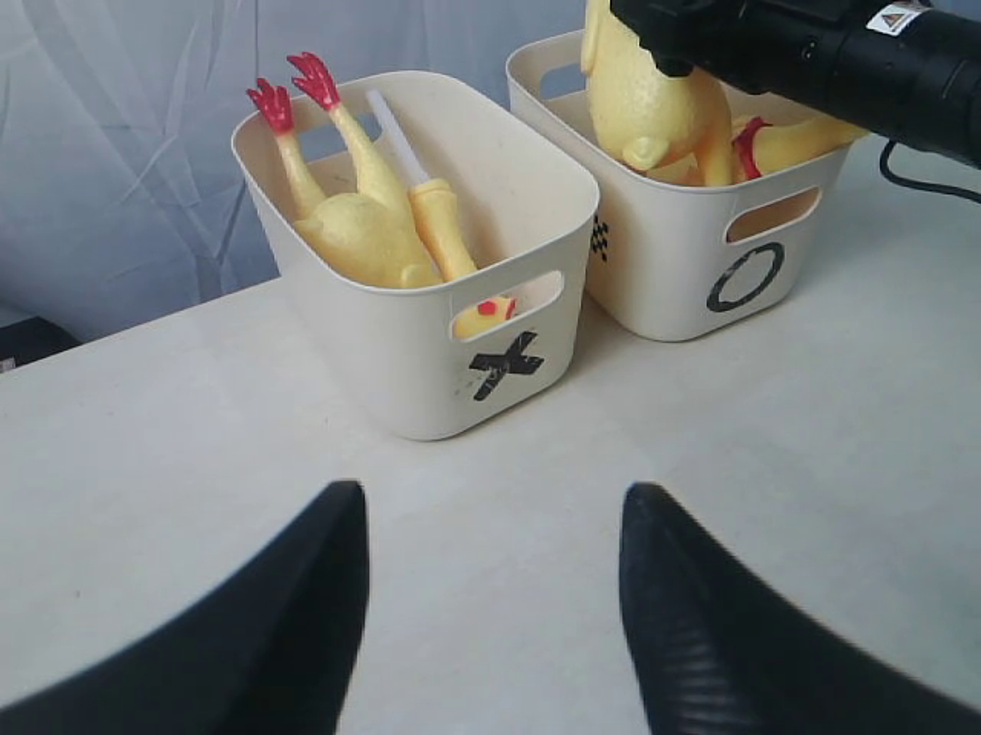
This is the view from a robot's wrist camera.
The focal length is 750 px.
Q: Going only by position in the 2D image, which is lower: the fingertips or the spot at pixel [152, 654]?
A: The spot at pixel [152, 654] is lower in the 2D image.
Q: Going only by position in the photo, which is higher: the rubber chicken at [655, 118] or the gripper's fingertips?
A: In the photo, the rubber chicken at [655, 118] appears higher than the gripper's fingertips.
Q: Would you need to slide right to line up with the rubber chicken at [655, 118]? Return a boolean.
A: true
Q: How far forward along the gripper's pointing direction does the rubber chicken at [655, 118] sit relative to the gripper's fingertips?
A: Still 380 mm.
